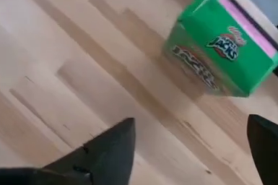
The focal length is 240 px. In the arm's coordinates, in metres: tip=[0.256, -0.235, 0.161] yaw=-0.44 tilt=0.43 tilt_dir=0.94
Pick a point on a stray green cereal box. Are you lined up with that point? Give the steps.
Stray green cereal box: pixel (222, 45)
Spot straight below the gripper: (169, 109)
Gap right in the picture ~ 0.027 m
Gap up in the picture ~ 0.048 m
Picture right, in the arm's axes = (cos(yaw), sin(yaw)) = (cos(-0.44), sin(-0.44)) = (0.905, -0.426)
Picture up, in the arm's axes = (-sin(yaw), cos(yaw)) = (0.426, 0.905)
Move = gap right * picture right + gap up * picture up = 0.027 * (0.905, -0.426) + 0.048 * (0.426, 0.905) = (0.045, 0.032) m
New position = tip + move = (0.256, -0.235) + (0.045, 0.032) = (0.301, -0.203) m
Length of the move = sqrt(0.045**2 + 0.032**2) = 0.055 m
Lined up (within 0.02 m)? 0.055 >= 0.02, so no
